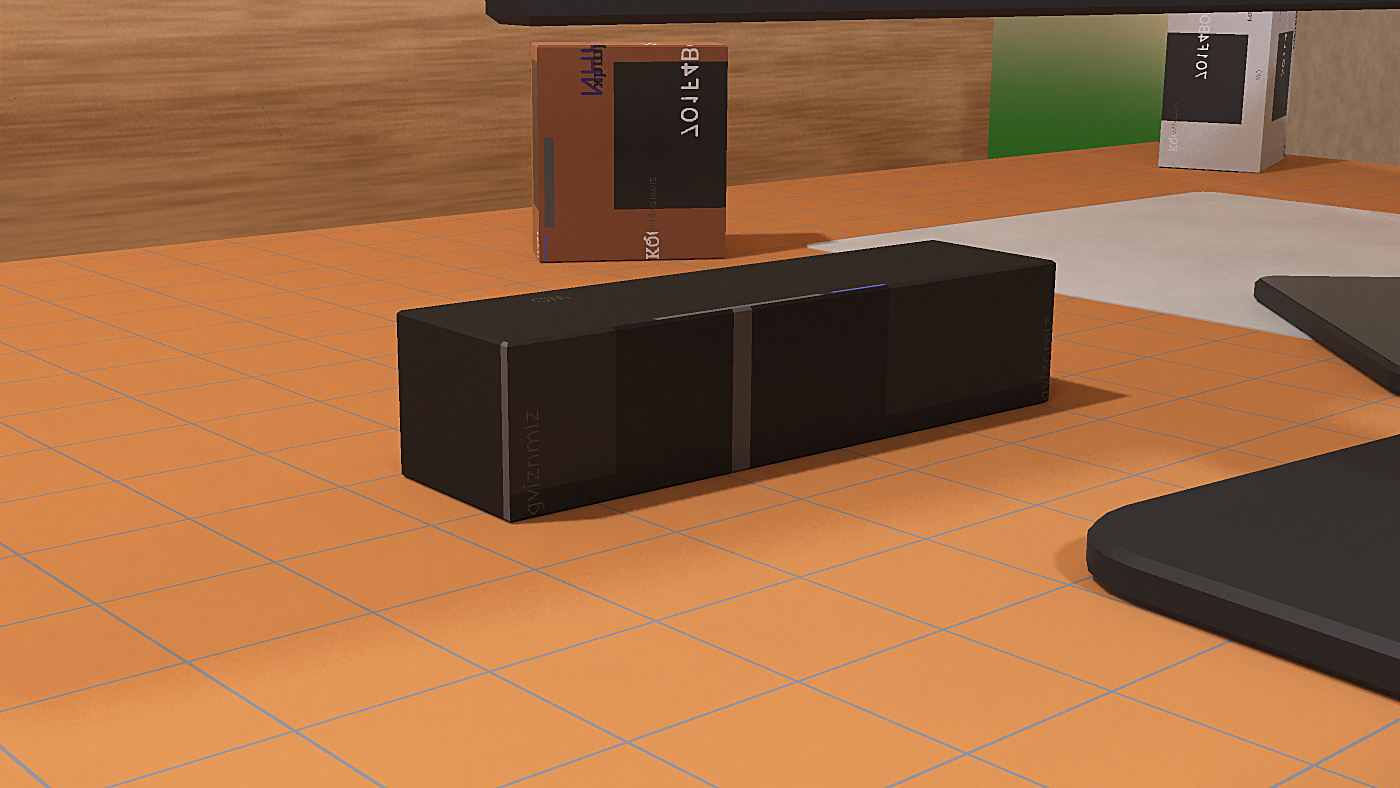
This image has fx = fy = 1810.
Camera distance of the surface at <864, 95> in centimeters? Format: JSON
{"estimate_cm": 125.1}
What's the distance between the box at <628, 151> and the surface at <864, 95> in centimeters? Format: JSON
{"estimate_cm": 55.8}
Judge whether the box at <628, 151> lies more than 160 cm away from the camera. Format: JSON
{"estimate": false}
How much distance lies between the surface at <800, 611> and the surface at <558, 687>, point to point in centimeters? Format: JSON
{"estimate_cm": 5.7}
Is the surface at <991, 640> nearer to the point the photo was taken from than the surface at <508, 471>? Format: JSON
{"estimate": true}
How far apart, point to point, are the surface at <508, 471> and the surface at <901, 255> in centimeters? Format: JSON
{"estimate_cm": 15.8}
